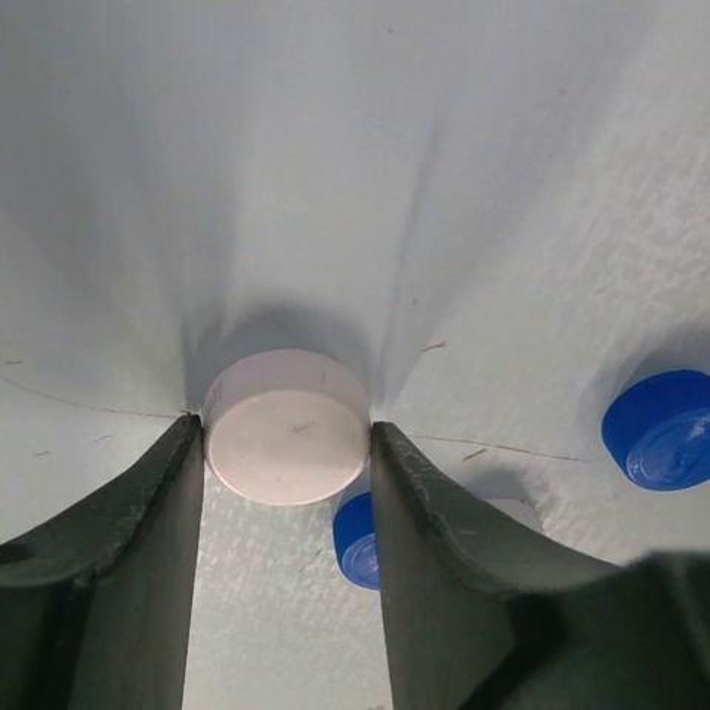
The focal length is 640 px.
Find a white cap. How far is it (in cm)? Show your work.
Location: (284, 403)
Edges: (206, 427), (369, 427)
Size in the image = 369 - 206 = 163 px
Actual size ≈ 3.7 cm
Distance = focal length * actual size / size in the image = 640 * 3.7 / 163 = 14.5 cm
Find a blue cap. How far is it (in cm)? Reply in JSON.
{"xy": [672, 425], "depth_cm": 14.7}
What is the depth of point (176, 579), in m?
0.112
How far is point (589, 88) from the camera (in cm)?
11.3
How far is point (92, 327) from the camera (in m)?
0.139
